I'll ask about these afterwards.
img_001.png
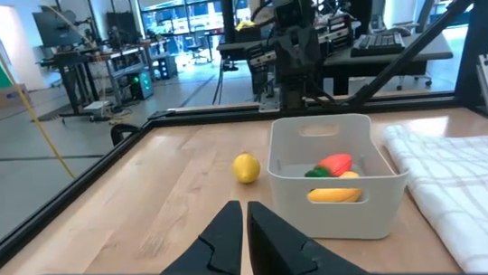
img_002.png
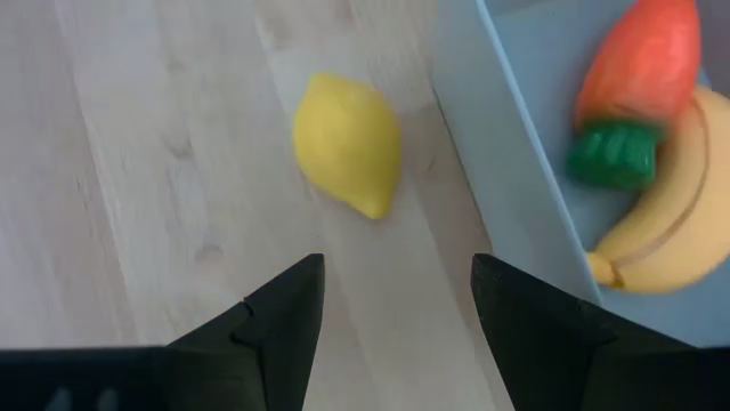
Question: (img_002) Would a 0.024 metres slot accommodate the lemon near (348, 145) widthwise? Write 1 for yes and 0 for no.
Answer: 0

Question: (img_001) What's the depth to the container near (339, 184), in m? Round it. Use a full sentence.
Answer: The camera is separated from the container near (339, 184) by 0.28 metres.

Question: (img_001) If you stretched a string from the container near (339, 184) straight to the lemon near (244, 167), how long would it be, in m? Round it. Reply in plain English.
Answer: Straight-line distance, the container near (339, 184) to the lemon near (244, 167): 0.17 metres.

